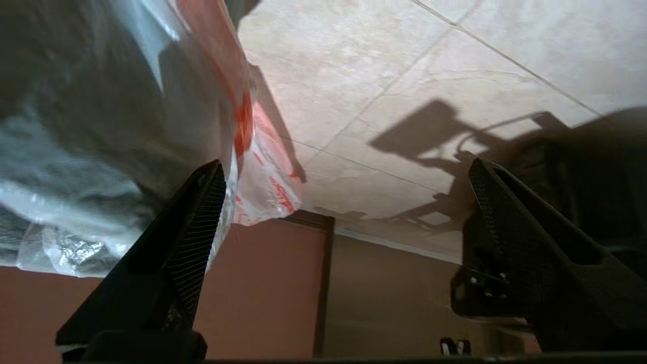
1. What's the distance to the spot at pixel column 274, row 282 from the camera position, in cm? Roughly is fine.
81 cm
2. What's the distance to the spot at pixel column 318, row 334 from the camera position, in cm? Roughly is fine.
80 cm
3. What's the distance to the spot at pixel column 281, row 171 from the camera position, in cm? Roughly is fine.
57 cm
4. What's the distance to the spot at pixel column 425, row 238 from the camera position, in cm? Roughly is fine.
100 cm
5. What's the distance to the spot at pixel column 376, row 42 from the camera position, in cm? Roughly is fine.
37 cm
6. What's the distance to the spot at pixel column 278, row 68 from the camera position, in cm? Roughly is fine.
42 cm
